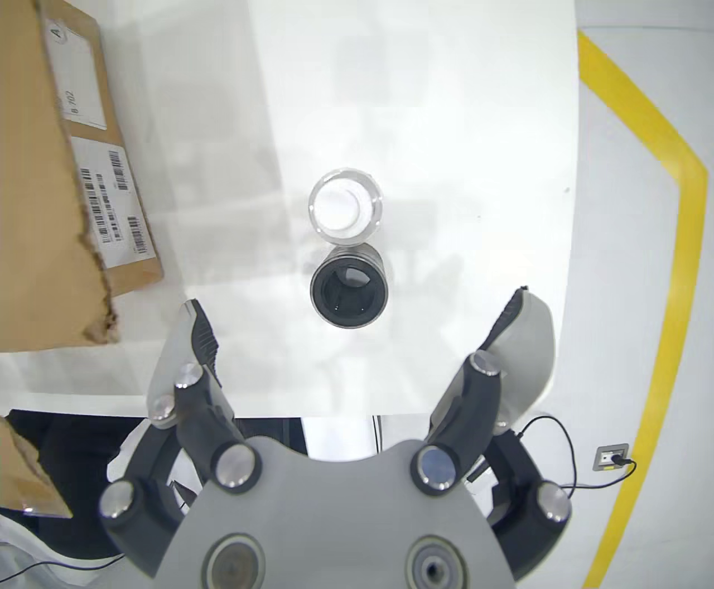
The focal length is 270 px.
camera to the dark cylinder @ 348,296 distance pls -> 22.4cm
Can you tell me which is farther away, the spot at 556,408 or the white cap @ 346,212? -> the spot at 556,408
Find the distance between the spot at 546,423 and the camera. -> 88.9cm
